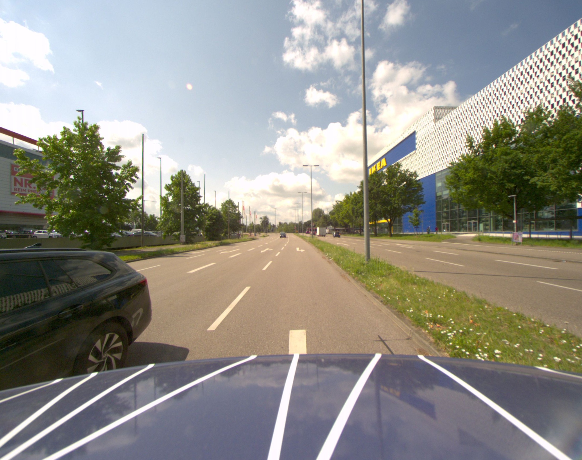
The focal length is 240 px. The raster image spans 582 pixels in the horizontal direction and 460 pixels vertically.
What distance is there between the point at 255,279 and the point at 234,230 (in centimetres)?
5303

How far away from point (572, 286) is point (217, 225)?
46.9 metres

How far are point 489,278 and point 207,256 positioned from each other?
16005mm

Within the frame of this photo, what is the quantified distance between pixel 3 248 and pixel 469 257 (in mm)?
31582

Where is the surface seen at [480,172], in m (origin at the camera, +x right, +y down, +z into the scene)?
(19.81, -5.94, 24.82)

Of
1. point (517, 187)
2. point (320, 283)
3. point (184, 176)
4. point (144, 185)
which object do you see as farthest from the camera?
point (184, 176)

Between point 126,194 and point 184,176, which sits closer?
point 126,194

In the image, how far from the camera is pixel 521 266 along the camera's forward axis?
438 inches

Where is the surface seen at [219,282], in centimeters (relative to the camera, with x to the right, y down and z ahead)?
(-244, 180, 836)

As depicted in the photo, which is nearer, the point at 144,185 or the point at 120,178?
the point at 120,178

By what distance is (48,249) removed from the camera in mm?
20876

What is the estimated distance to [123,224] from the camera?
2220cm

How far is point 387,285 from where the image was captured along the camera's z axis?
6.22 m

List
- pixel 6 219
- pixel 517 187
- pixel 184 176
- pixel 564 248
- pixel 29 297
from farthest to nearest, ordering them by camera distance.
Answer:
pixel 6 219, pixel 184 176, pixel 517 187, pixel 564 248, pixel 29 297

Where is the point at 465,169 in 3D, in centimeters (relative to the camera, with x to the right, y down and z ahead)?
(2157, -749, 2950)

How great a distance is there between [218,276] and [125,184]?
669 inches

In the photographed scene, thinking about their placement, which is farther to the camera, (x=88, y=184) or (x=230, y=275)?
(x=88, y=184)

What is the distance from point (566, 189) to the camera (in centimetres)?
1973

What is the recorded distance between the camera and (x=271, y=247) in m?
25.9

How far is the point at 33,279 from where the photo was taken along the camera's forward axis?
2147mm

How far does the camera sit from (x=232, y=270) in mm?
10764

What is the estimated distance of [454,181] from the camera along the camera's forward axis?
1199 inches

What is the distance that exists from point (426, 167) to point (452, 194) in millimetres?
38893
